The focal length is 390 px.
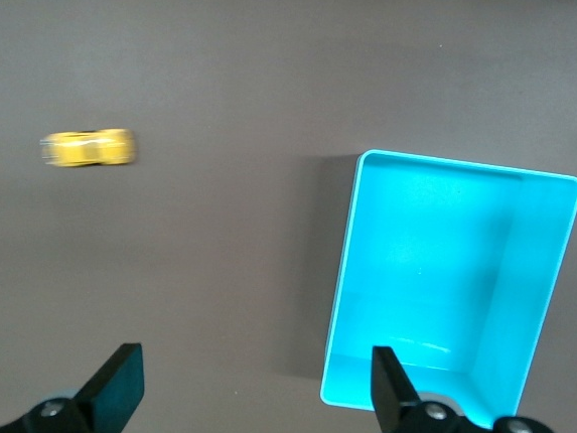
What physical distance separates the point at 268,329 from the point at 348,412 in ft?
0.610

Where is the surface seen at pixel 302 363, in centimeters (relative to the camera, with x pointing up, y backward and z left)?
(-22.3, -59.3, -2.1)

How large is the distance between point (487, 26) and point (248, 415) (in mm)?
649

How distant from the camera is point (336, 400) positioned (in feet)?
1.601

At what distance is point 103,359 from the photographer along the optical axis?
0.612 meters

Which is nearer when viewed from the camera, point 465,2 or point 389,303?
point 465,2

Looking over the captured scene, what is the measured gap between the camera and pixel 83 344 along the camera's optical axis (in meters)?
0.607

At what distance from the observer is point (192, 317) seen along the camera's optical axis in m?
0.586

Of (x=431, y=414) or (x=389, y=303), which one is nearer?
(x=431, y=414)

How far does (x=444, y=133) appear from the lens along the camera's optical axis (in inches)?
19.98

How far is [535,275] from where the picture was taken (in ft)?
1.536

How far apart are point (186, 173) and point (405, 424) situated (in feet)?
1.584

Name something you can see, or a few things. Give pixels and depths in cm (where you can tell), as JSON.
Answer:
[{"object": "car", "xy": [88, 149], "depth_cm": 51.9}, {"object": "bin", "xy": [343, 273]}]

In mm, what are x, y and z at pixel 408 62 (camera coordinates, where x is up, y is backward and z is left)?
(195, -491, -152)

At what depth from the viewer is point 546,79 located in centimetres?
48.6

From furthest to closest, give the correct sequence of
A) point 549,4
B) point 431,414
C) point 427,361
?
point 427,361 → point 549,4 → point 431,414

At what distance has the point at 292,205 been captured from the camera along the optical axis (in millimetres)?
540

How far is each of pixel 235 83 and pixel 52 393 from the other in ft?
1.884
